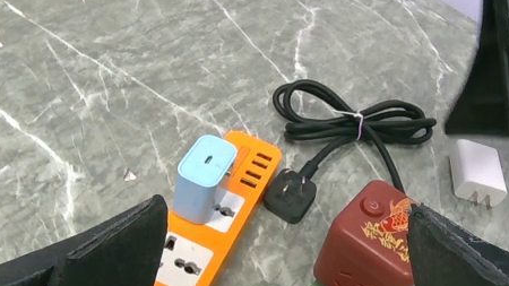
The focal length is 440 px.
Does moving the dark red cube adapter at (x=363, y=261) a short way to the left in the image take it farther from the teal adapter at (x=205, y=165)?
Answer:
No.
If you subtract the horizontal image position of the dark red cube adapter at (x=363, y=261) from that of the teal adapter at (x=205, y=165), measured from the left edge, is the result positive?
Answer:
No.
